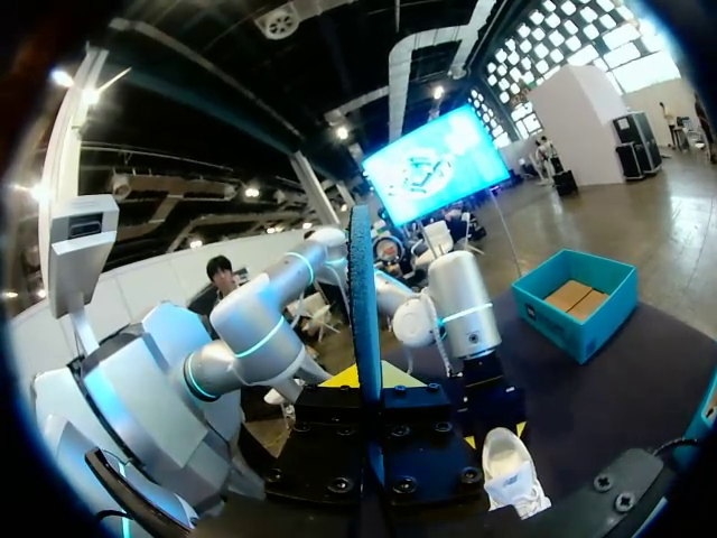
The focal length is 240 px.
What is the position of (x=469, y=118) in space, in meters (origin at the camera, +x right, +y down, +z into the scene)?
(0.687, -1.128, 1.314)

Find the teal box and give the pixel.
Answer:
[577,296]

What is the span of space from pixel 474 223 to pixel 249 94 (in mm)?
5052

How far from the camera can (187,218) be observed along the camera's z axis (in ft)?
12.802

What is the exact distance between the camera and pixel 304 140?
5148 millimetres

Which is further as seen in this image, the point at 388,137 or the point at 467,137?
the point at 388,137

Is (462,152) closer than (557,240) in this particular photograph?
Yes

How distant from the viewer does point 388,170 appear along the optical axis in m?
1.746

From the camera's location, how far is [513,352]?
62.2 centimetres

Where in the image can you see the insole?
(361,291)

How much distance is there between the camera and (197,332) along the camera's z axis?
0.474m

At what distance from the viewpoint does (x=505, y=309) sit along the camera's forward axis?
2.778 ft

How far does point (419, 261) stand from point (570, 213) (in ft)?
9.808

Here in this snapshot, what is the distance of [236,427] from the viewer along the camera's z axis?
443 mm

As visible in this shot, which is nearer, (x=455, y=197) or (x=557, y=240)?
(x=455, y=197)

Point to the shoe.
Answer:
(514, 472)

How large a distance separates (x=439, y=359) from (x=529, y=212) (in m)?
4.969

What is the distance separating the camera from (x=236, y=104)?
114.27 inches

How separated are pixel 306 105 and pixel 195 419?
219.96 inches

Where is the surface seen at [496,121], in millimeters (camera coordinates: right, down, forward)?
(3927, -4931, 5609)
